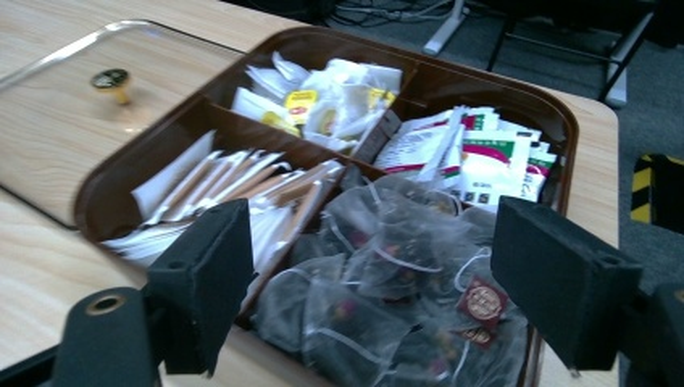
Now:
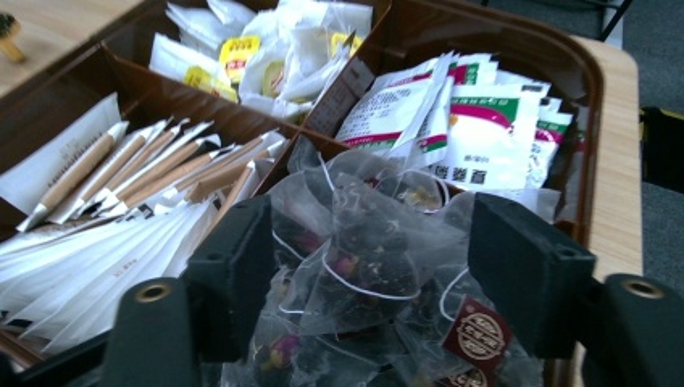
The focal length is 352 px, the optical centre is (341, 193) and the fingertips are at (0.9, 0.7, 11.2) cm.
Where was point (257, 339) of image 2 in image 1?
[326, 301]
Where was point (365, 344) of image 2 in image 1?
[400, 310]
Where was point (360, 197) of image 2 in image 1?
[398, 206]
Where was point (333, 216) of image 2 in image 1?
[377, 220]
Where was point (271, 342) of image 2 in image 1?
[336, 303]
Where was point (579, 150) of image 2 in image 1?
[560, 181]
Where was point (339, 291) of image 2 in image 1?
[385, 267]
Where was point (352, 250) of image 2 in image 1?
[394, 240]
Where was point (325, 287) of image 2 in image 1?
[374, 265]
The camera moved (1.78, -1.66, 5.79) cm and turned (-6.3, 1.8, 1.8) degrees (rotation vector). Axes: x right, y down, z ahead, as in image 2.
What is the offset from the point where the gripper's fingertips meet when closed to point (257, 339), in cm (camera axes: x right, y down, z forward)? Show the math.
Same point in image 1: (326, 301)
Lens distortion: small
Corrected for the turn = (326, 301) rotated by (6.3, -1.8, -1.8) degrees = (318, 261)
Parallax in y = 261 - 339 = -78 px
Pixels from centre = 261 - 193 = 68 px
Depth = (focal length * move down - pixels from centre * move ahead) / parallax = (352 * (-1.66) - 68 * 5.79) / (-78) = (-584.32 - 393.72) / (-78) = -978.04 / (-78) = 12.5 cm
Right of the camera = (x - centre x) * depth / focal length = (257 - 341) * 12.5 / 352 = -3.0 cm
Down from the camera = (y - centre y) * depth / focal length = (339 - 193) * 12.5 / 352 = 5.2 cm
Offset = (right, down, depth) - fingertips = (-3.0, 5.2, 12.5) - (0.9, 0.7, 11.2) = (-3.9, 4.5, 1.3) cm
Between the fingers? no
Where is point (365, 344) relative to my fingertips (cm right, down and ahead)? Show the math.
Same point in image 1: (400, 310)
Lens distortion: small
Corrected for the turn = (400, 310) rotated by (6.3, -1.8, -1.8) degrees = (390, 266)
Parallax in y = 266 - 344 = -78 px
Pixels from centre = 266 - 193 = 73 px
Depth = (focal length * move down - pixels from centre * move ahead) / parallax = (352 * (-1.66) - 73 * 5.79) / (-78) = (-584.32 - 422.67) / (-78) = -1006.99 / (-78) = 12.9 cm
Right of the camera = (x - centre x) * depth / focal length = (365 - 341) * 12.9 / 352 = 0.9 cm
Down from the camera = (y - centre y) * depth / focal length = (344 - 193) * 12.9 / 352 = 5.5 cm
Offset = (right, down, depth) - fingertips = (0.9, 5.5, 12.9) - (0.9, 0.7, 11.2) = (0.0, 4.8, 1.7) cm
Between the fingers? no
